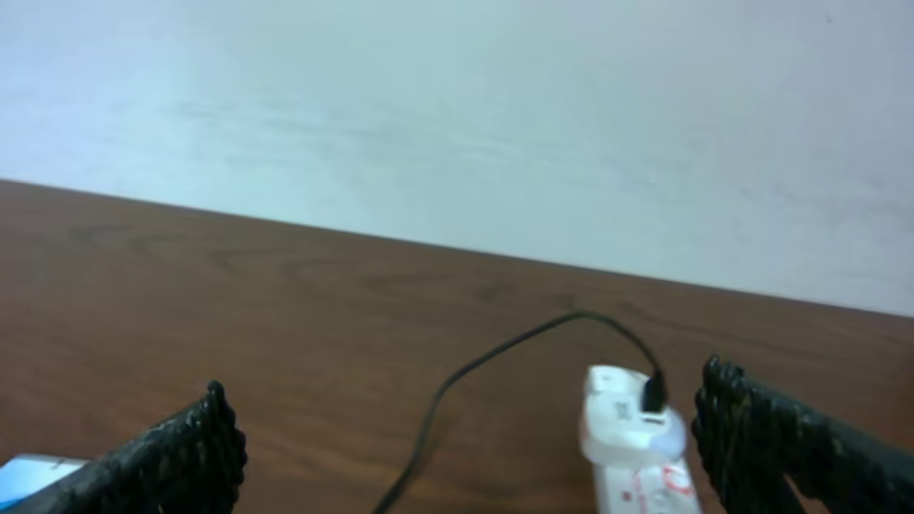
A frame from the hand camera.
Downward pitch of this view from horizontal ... 32°
